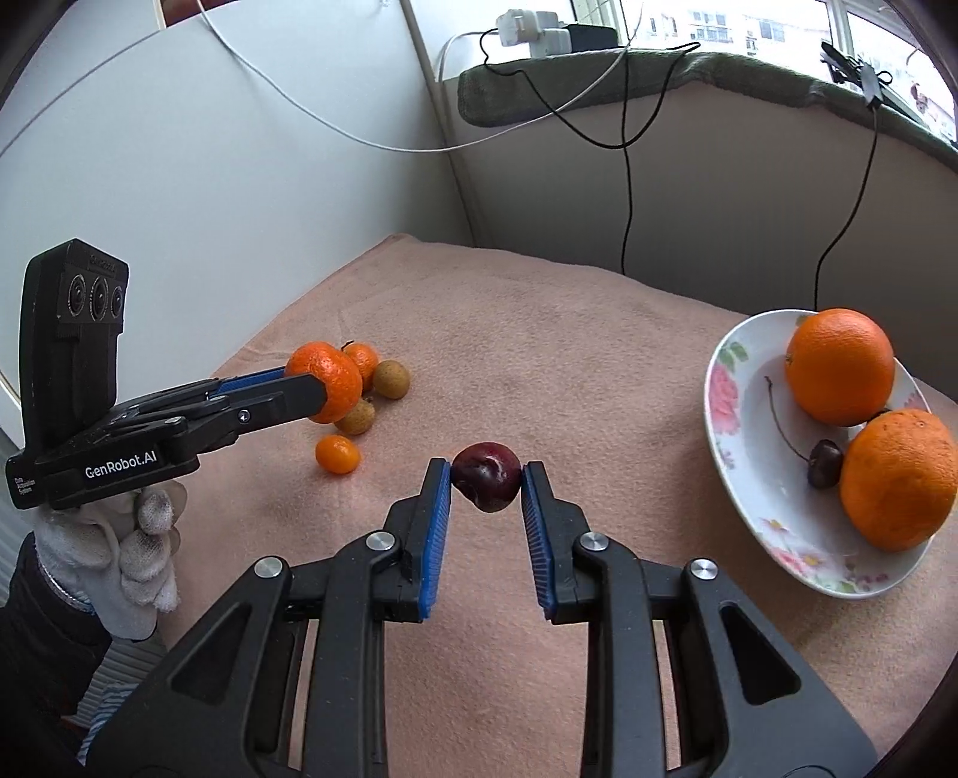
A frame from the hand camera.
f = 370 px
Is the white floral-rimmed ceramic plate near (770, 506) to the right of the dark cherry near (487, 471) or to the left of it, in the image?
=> right
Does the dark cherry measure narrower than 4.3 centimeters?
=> yep
